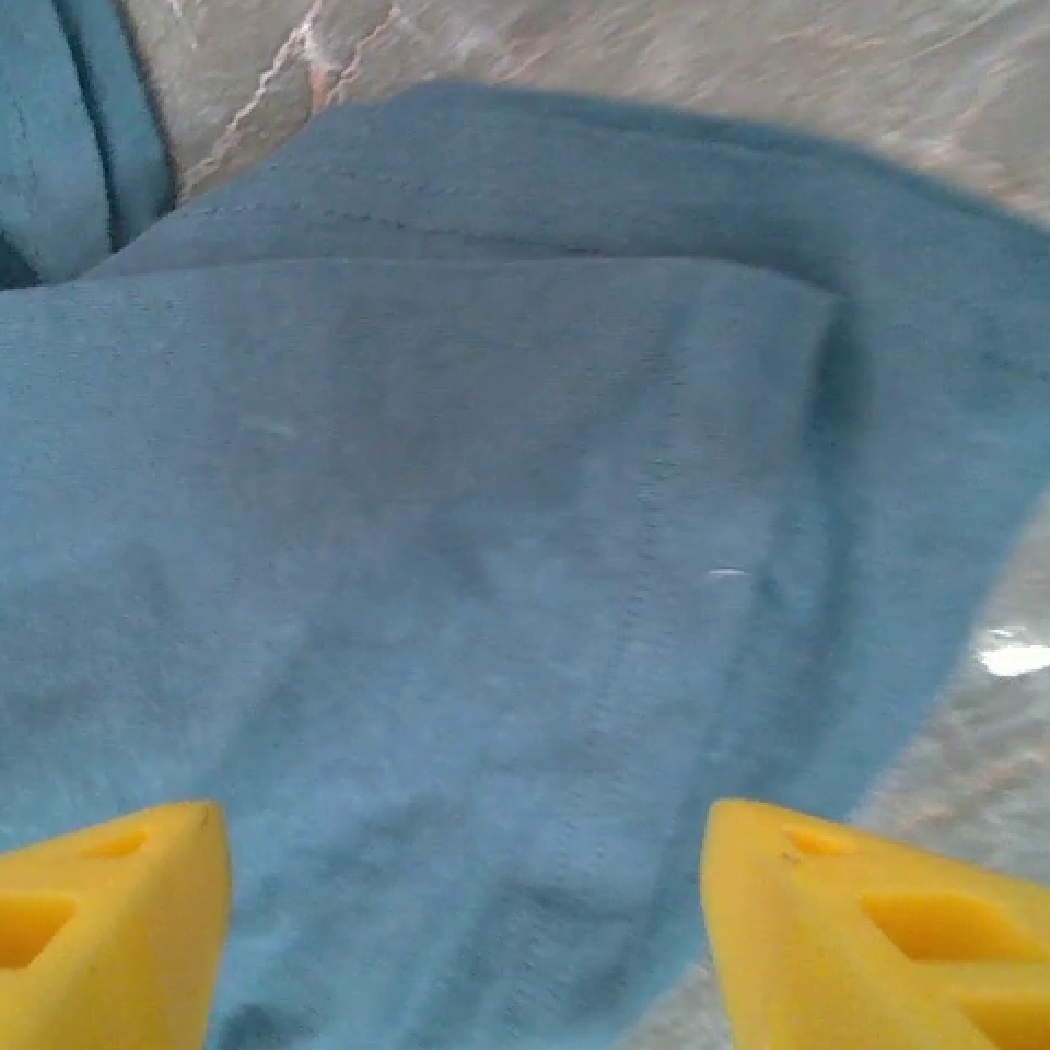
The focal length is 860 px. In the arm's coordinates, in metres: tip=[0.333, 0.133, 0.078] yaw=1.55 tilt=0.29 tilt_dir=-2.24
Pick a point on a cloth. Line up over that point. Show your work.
Cloth: at (532, 475)
Where the gripper would land: (547, 617)
Error right in the image ≈ -0.004 m
Error up in the image ≈ 0.026 m
Image right, in the arm's axes = (cos(yaw), sin(yaw)) = (cos(1.55), sin(1.55)) = (0.021, 1.000)
Image up, in the arm's axes = (-sin(yaw), cos(yaw)) = (-1.000, 0.021)
Move = error right × image right + error up × image up = -0.004 × (0.021, 1.000) + 0.026 × (-1.000, 0.021) = (-0.026, -0.003) m
New position = tip + move = (0.333, 0.133) + (-0.026, -0.003) = (0.307, 0.130) m
Distance to move = √((-0.026)² + (-0.003)²) = 0.026 m
Lined up already (within 0.02 m)? 0.026 ≥ 0.02, so no
